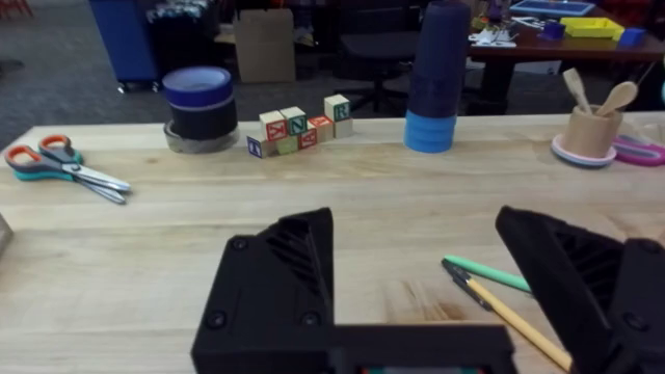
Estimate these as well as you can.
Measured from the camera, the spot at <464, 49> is 0.495 m away.
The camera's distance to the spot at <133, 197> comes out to 0.491 m.
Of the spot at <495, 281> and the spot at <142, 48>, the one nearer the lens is the spot at <495, 281>.
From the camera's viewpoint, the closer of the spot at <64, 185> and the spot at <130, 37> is the spot at <64, 185>.
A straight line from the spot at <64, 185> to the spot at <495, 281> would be 0.550 m long.
